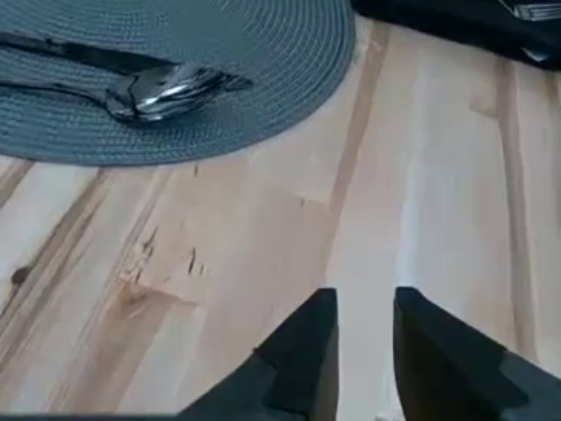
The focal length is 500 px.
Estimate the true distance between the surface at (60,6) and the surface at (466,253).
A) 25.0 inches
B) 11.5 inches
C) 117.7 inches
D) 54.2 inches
B

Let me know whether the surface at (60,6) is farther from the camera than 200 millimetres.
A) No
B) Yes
B

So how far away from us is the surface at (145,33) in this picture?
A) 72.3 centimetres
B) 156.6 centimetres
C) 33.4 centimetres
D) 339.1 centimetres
C

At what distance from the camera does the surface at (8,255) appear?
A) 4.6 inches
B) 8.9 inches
B

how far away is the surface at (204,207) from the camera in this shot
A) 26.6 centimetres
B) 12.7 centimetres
A

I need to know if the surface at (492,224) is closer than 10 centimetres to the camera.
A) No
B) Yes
A

